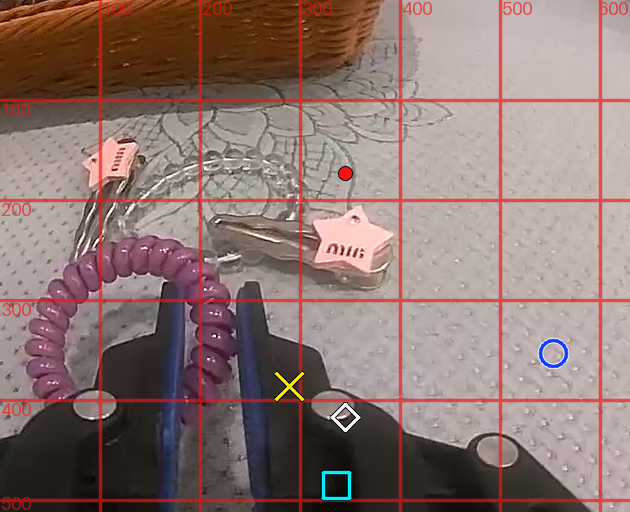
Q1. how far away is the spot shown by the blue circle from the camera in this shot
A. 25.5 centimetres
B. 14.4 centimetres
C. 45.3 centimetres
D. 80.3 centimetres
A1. B

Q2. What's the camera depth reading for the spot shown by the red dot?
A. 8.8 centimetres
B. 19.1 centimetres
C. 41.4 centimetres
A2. B

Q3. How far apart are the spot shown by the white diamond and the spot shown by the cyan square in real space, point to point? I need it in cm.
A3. 1.2 centimetres

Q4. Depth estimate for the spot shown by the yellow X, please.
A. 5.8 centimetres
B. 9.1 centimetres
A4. B

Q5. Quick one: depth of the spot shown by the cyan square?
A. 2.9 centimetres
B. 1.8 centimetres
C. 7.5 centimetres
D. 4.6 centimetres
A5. C

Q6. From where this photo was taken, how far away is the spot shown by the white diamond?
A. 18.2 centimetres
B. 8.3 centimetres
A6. B

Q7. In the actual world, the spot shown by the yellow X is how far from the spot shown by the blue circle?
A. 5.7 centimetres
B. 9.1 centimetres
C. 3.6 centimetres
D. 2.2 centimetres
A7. B

